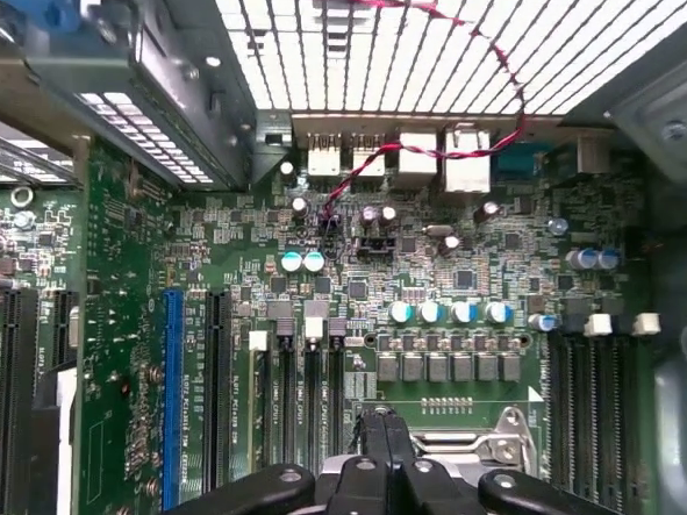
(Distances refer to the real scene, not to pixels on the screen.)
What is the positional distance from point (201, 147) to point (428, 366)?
0.121 m

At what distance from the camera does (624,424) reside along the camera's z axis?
191mm

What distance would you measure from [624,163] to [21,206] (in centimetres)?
26.3

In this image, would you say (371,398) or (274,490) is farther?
(371,398)

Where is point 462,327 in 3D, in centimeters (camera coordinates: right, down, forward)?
(5.0, 3.0, 19.5)

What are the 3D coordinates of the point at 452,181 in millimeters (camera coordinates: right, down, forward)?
(40, -28, 171)

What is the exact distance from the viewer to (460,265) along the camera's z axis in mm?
198

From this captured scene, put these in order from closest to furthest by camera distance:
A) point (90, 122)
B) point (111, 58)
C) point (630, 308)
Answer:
1. point (111, 58)
2. point (90, 122)
3. point (630, 308)

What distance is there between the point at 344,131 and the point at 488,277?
0.086 meters

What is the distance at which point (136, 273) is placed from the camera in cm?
15.3

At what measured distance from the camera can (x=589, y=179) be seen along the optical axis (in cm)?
18.6

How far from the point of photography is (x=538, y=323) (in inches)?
7.48

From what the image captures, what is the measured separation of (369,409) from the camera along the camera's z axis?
0.189 m

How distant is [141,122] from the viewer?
0.393 feet

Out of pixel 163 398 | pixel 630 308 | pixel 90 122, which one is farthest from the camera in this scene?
pixel 630 308

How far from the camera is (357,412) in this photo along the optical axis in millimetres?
190

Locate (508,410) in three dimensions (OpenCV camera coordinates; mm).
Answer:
(70, 65, 192)

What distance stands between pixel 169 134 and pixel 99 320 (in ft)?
0.183

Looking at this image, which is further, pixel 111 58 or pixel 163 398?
pixel 163 398

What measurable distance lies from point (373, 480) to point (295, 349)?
9.5 centimetres

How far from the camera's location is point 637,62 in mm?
127

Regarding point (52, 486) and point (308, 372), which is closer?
point (52, 486)

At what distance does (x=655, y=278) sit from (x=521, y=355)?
0.068 metres
